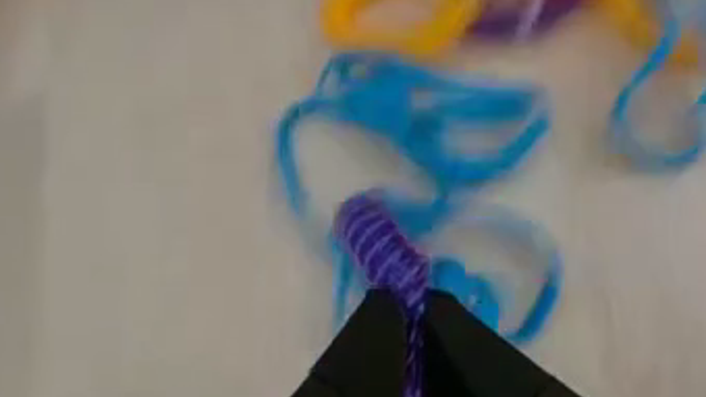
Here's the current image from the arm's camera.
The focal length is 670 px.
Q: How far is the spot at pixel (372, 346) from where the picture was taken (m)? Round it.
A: roughly 0.08 m
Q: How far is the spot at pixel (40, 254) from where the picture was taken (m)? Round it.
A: roughly 0.23 m
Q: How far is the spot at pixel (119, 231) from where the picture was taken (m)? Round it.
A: roughly 0.23 m
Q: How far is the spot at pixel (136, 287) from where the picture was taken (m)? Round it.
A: roughly 0.22 m
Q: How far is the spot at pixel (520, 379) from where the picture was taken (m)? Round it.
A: roughly 0.07 m
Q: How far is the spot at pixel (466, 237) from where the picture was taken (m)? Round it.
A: roughly 0.21 m
